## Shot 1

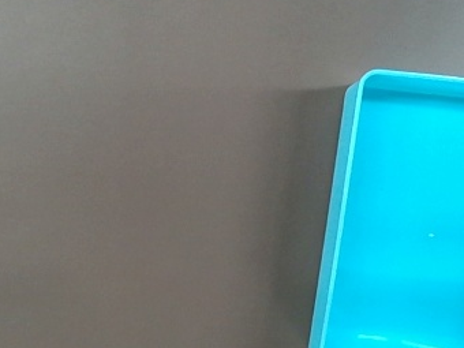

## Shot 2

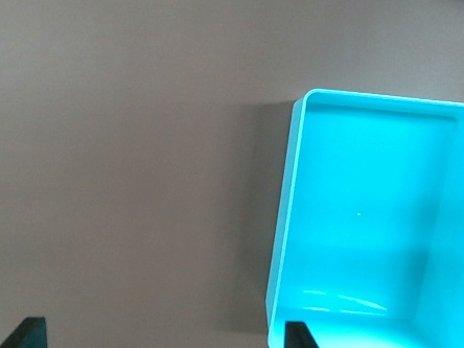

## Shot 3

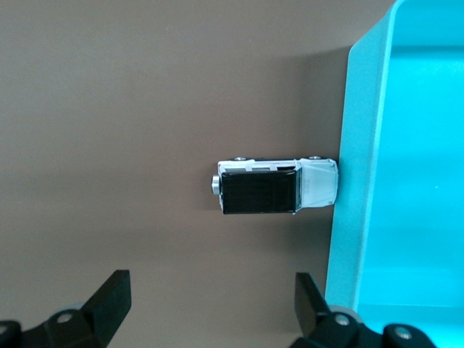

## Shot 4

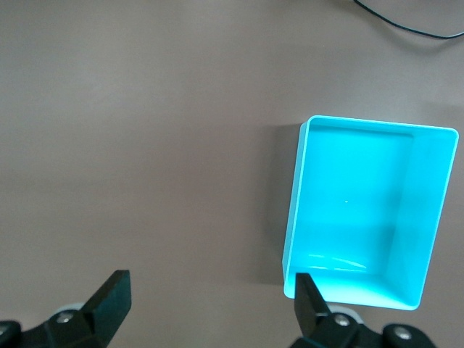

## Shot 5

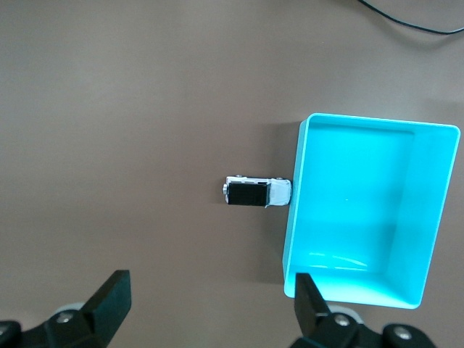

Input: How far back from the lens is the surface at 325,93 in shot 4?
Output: Maybe 53.0 cm.
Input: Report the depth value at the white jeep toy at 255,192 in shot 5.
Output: The white jeep toy at 255,192 in shot 5 sits about 51.6 cm away.
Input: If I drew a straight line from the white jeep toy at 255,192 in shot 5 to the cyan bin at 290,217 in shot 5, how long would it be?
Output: Around 7.9 cm.
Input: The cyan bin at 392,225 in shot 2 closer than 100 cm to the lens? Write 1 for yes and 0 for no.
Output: 1
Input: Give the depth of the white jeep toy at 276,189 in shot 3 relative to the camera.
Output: Maybe 26.9 cm.
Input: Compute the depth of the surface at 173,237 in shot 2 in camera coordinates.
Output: I'd estimate 57.3 cm.
